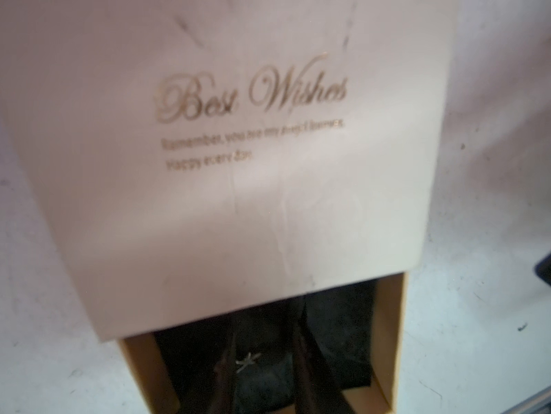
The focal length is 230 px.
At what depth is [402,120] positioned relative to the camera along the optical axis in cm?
6.4

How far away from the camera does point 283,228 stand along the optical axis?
62 mm

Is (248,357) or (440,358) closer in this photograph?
(248,357)

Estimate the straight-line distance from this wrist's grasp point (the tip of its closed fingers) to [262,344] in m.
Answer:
0.014

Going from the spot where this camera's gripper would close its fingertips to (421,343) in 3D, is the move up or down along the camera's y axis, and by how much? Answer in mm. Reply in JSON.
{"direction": "down", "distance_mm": 25}

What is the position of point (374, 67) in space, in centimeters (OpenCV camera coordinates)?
(2.4, -3.2, 5.8)

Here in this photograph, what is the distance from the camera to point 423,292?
0.422 ft

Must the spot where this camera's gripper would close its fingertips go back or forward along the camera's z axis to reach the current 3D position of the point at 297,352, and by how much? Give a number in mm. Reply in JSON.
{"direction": "back", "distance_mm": 18}

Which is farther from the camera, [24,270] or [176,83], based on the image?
[24,270]

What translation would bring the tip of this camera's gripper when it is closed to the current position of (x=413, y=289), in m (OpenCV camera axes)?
(0.078, -0.009, 0.030)

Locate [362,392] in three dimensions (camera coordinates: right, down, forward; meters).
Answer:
(0.043, 0.086, 0.119)

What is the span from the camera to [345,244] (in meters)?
0.068

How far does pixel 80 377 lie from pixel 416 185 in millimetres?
148

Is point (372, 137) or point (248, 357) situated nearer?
point (372, 137)

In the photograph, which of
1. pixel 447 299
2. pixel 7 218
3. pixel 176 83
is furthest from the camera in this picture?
pixel 447 299

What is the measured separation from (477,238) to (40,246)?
19.2cm

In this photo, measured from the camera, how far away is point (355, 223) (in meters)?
0.068

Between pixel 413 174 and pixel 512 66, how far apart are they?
7.9 cm

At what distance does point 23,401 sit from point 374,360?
0.513 feet

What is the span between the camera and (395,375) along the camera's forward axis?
10.5 centimetres

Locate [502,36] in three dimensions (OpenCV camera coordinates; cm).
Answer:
(8.8, -6.2, 9.6)

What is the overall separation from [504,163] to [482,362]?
125 millimetres

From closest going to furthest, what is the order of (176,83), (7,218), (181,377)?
(176,83) < (7,218) < (181,377)

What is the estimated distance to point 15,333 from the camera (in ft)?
0.272

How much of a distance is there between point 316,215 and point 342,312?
2.53 inches

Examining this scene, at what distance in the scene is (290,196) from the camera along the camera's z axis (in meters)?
0.061

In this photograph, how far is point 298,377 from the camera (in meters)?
0.077
